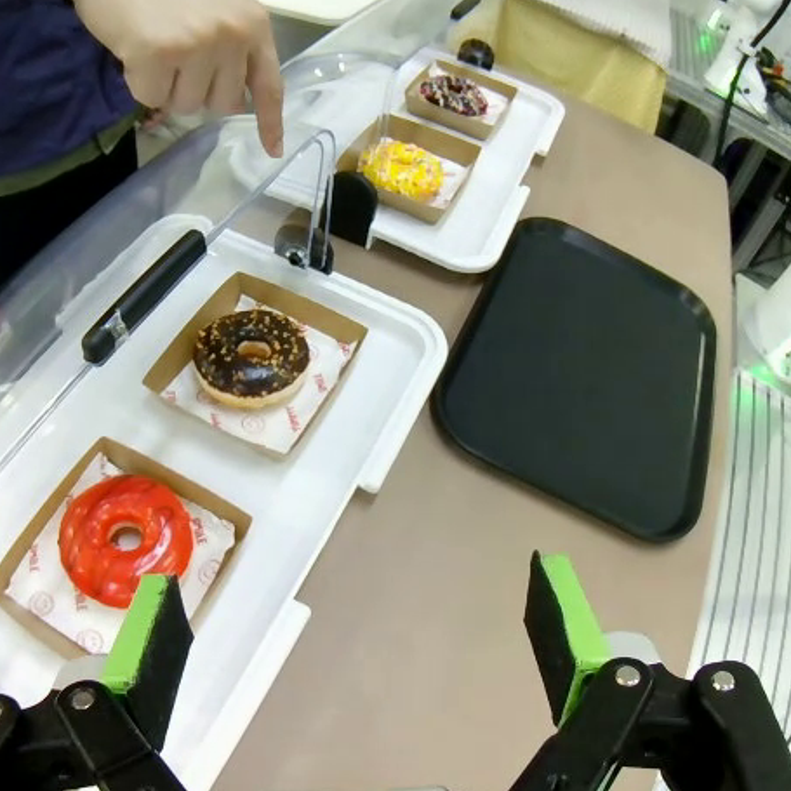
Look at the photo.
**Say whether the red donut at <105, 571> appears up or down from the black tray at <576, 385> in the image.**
down

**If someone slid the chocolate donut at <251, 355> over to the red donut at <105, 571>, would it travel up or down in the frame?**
down

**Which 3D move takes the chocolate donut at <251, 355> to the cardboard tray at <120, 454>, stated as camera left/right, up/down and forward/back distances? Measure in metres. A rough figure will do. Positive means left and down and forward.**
(0.09, 0.08, -0.05)

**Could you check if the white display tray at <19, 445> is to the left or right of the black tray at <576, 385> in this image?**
left

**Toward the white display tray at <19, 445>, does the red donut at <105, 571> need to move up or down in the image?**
up

